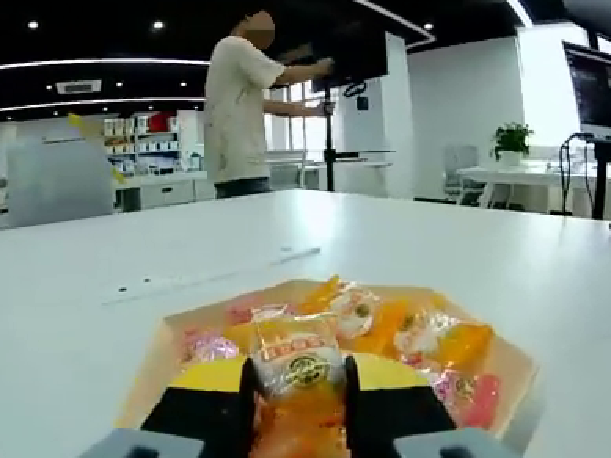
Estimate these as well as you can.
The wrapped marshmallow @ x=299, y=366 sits 10 cm from the camera.
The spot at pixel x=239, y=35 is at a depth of 146 cm.
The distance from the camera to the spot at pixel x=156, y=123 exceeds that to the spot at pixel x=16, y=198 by 499 cm.
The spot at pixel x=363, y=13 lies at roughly 366 cm from the camera.
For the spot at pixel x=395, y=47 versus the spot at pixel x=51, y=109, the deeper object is the spot at pixel x=51, y=109.
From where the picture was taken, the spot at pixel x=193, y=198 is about 226 cm away.
